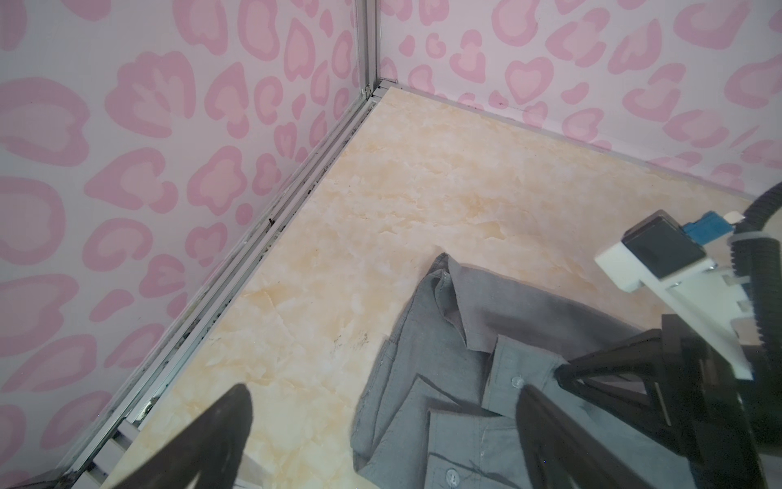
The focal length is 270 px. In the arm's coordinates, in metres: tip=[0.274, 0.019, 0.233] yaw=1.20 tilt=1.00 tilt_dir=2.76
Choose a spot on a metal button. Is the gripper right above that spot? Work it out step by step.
Metal button: at (454, 474)
Spot straight below the gripper: (374, 414)
Gap right in the image ≈ 0.072 m
Gap up in the image ≈ -0.046 m
Image right, in the arm's axes = (cos(yaw), sin(yaw)) = (cos(1.20), sin(1.20)) = (0.362, 0.932)
Image up, in the arm's axes = (-sin(yaw), cos(yaw)) = (-0.932, 0.362)
Move = gap right × image right + gap up × image up = 0.072 × (0.362, 0.932) + (-0.046) × (-0.932, 0.362) = (0.069, 0.050) m
Target = tip + move = (0.274, 0.019) + (0.069, 0.050) = (0.343, 0.069) m
Length of the move = √(0.069² + 0.050²) = 0.085 m
Lined up (within 0.02 m)? 0.085 ≥ 0.02, so no
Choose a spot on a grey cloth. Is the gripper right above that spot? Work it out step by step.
Grey cloth: at (438, 374)
Spot straight below the gripper: (374, 414)
Gap right in the image ≈ 0.071 m
Gap up in the image ≈ 0.034 m
Image right, in the arm's axes = (cos(yaw), sin(yaw)) = (cos(1.20), sin(1.20)) = (0.362, 0.932)
Image up, in the arm's axes = (-sin(yaw), cos(yaw)) = (-0.932, 0.362)
Move = gap right × image right + gap up × image up = 0.071 × (0.362, 0.932) + 0.034 × (-0.932, 0.362) = (-0.006, 0.078) m
Target = tip + move = (0.274, 0.019) + (-0.006, 0.078) = (0.268, 0.097) m
Length of the move = √((-0.006)² + 0.078²) = 0.078 m
Lined up (within 0.02 m)? 0.078 ≥ 0.02, so no
